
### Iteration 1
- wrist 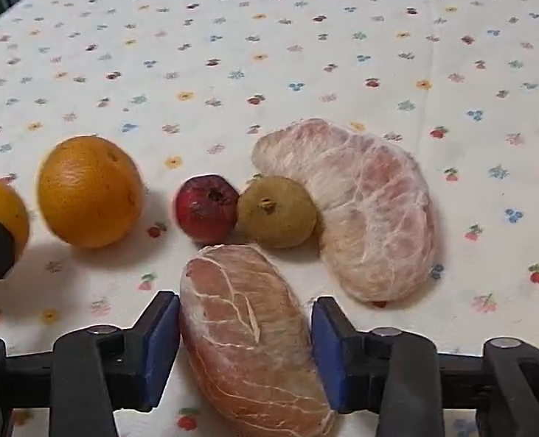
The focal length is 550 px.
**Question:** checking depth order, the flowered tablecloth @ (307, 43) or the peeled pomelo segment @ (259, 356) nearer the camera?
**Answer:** peeled pomelo segment

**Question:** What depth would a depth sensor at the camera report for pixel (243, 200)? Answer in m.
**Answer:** 0.190

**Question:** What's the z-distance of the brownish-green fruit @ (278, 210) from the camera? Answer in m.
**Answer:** 0.184


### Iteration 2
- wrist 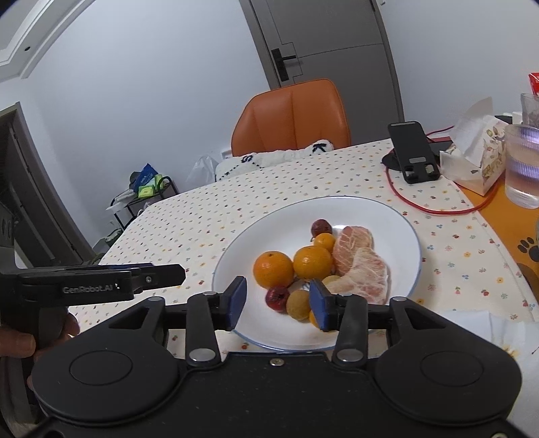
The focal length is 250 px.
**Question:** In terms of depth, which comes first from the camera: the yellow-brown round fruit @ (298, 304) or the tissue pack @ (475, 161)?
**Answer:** yellow-brown round fruit

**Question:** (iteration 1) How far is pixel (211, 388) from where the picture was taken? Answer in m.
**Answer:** 0.126

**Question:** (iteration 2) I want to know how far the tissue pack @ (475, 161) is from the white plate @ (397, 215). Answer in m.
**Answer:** 0.160

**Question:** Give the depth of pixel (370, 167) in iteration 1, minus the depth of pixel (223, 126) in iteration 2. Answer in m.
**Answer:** -1.534

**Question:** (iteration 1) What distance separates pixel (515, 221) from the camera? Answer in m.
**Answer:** 0.192

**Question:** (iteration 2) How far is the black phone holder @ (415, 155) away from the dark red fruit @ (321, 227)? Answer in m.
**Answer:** 0.221

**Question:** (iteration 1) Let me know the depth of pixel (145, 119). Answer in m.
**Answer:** 0.260

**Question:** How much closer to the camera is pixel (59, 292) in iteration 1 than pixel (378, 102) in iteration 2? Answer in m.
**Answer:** 1.338

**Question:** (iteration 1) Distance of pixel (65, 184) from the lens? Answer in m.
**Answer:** 0.181

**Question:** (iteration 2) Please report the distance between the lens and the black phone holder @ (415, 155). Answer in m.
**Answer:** 0.355

